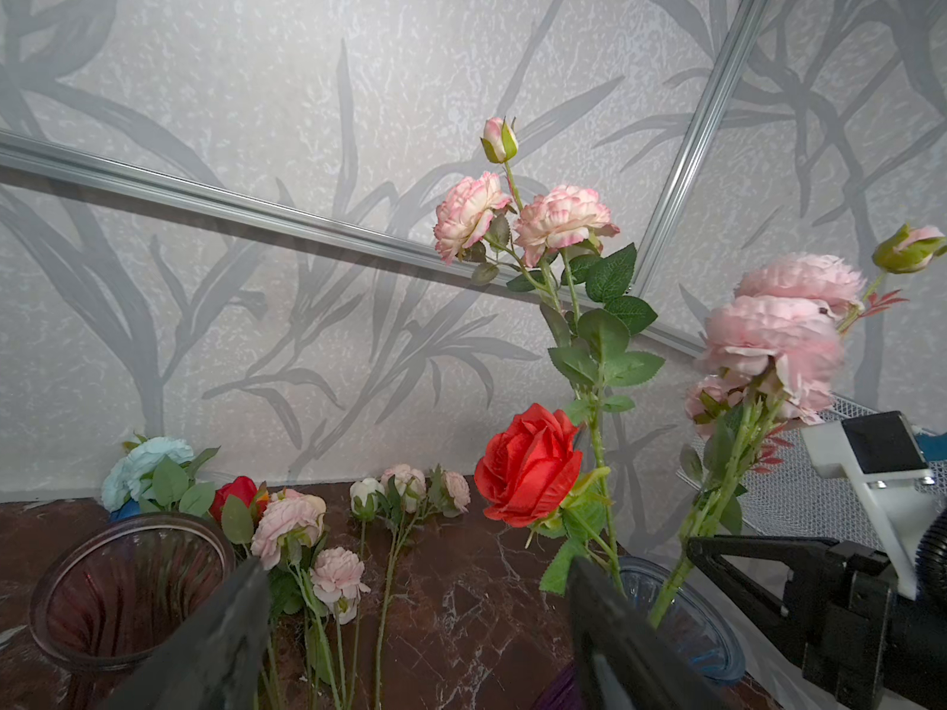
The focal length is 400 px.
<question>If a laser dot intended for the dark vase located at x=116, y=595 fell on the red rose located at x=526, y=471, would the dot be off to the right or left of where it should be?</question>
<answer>right</answer>
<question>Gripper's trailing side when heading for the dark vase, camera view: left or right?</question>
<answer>right</answer>
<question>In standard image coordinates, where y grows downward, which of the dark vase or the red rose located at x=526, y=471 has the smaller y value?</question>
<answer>the red rose</answer>
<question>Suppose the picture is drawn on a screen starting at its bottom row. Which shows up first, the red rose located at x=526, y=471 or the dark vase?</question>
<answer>the dark vase</answer>
